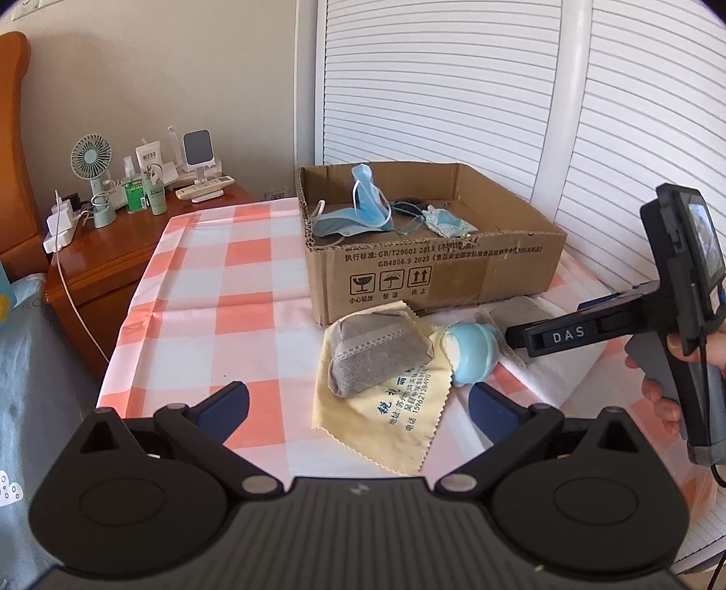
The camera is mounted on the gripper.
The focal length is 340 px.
**Question:** With y measured downward from the top of the image, whose center has the higher y number, the grey pouch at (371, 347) or the mask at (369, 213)?
(a) the mask (b) the grey pouch
**Answer:** b

**Question:** If an ultrasonic sensor beside the lens pinged both, which echo would return last: the grey pouch or the mask?
(a) the mask (b) the grey pouch
**Answer:** a

